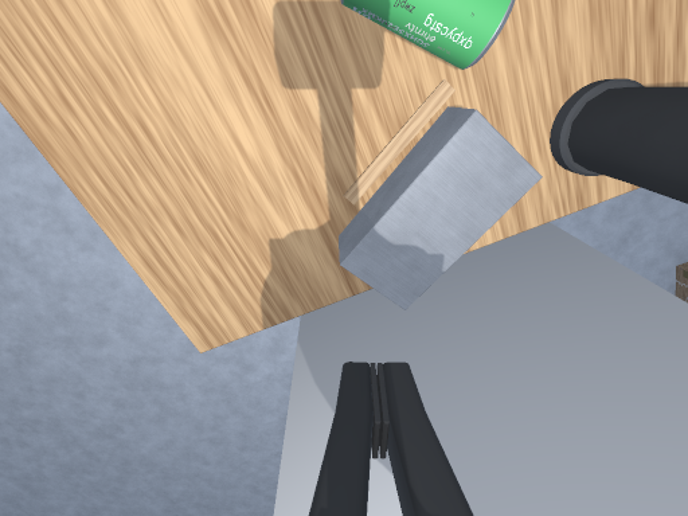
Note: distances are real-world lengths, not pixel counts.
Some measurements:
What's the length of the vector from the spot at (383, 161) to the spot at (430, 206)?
8.2 cm

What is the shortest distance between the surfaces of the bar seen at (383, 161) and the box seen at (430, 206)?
0.6 cm

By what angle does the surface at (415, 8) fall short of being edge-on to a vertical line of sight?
54 deg

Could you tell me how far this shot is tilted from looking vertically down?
26 deg

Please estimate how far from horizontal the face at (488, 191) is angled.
0 deg

